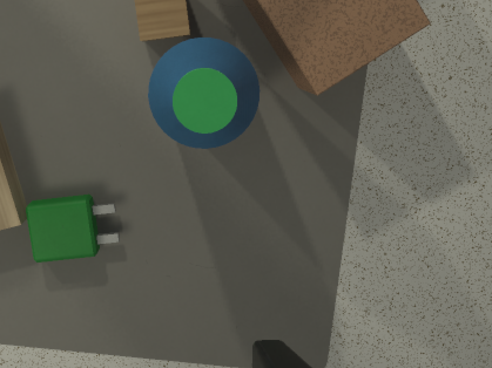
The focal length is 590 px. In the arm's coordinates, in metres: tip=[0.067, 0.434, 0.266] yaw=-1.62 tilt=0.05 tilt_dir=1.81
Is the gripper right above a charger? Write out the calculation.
Charger: pixel (67, 227)
Spot straight below the gripper: (175, 144)
Gap right in the picture: about -0.076 m
Gap up in the picture: about -0.058 m
Picture right, in the arm's axes = (cos(yaw), sin(yaw)) = (cos(-1.62), sin(-1.62)) = (-0.049, -0.999)
Picture up, in the arm's axes = (-sin(yaw), cos(yaw)) = (0.999, -0.049)
Move = gap right * picture right + gap up * picture up = -0.076 * (-0.049, -0.999) + (-0.058) * (0.999, -0.049) = (-0.054, 0.079) m
New position = tip + move = (0.067, 0.434) + (-0.054, 0.079) = (0.013, 0.513) m
Distance to move = sqrt((-0.054)^2 + 0.079^2) = 0.096 m
Lined up (within 0.02 m)? 0.096 >= 0.02, so no
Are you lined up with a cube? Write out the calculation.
Cube: pixel (161, 12)
Spot straight below the gripper: (175, 144)
Gap right in the picture: about -0.009 m
Gap up in the picture: about 0.092 m
Picture right, in the arm's axes = (cos(yaw), sin(yaw)) = (cos(-1.62), sin(-1.62)) = (-0.049, -0.999)
Picture up, in the arm's axes = (-sin(yaw), cos(yaw)) = (0.999, -0.049)
Move = gap right * picture right + gap up * picture up = -0.009 * (-0.049, -0.999) + 0.092 * (0.999, -0.049) = (0.092, 0.004) m
New position = tip + move = (0.067, 0.434) + (0.092, 0.004) = (0.159, 0.438) m
Distance to move = sqrt(0.092^2 + 0.004^2) = 0.092 m
Lined up (within 0.02 m)? 0.092 >= 0.02, so no
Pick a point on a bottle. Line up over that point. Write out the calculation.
Bottle: pixel (203, 93)
Spot straight below the gripper: (175, 144)
Gap right in the picture: about 0.019 m
Gap up in the picture: about 0.049 m
Picture right, in the arm's axes = (cos(yaw), sin(yaw)) = (cos(-1.62), sin(-1.62)) = (-0.049, -0.999)
Picture up, in the arm's axes = (-sin(yaw), cos(yaw)) = (0.999, -0.049)
Move = gap right * picture right + gap up * picture up = 0.019 * (-0.049, -0.999) + 0.049 * (0.999, -0.049) = (0.048, -0.021) m
New position = tip + move = (0.067, 0.434) + (0.048, -0.021) = (0.115, 0.413) m
Distance to move = sqrt(0.048^2 + (-0.021)^2) = 0.052 m
Lined up before moving (within 0.02 m)? 0.052 >= 0.02, so no
